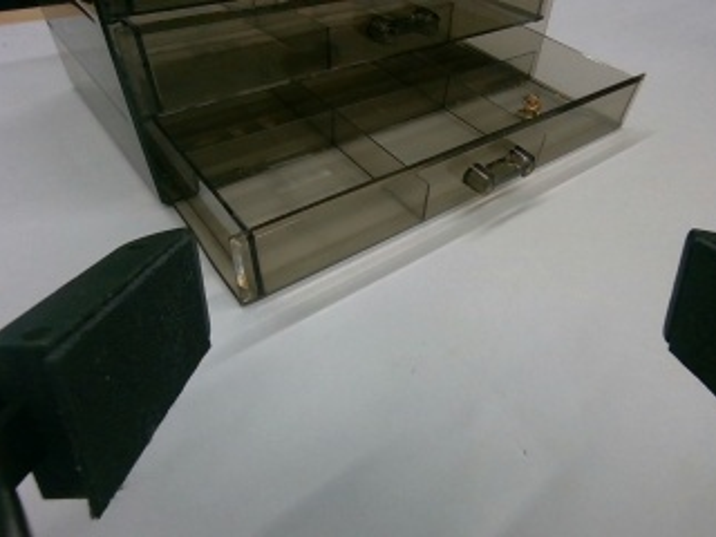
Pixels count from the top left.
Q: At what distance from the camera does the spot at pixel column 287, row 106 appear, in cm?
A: ~26.2 cm.
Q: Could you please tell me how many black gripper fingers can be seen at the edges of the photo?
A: Two
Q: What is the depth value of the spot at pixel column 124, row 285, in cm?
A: ~7.1 cm.
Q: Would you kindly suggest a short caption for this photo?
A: Open drawer of a smoky translucent organizer
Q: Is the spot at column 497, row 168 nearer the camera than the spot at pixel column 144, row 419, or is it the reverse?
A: The spot at pixel column 144, row 419.
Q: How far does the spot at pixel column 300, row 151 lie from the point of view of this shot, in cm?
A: ~23.4 cm.
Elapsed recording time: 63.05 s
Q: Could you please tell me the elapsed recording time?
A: 63.05 s
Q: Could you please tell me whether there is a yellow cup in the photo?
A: No
